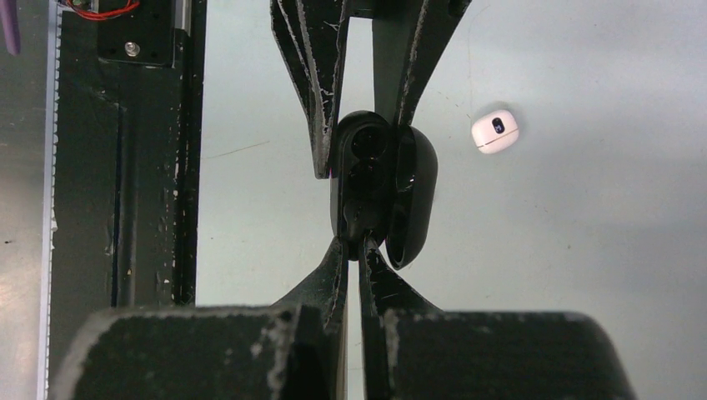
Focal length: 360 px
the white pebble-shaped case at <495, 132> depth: 41 cm.
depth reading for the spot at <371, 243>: 13 cm.
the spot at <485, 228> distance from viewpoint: 44 cm.
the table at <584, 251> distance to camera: 46 cm.
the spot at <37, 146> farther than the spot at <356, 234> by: 22 cm.
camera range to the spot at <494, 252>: 44 cm.
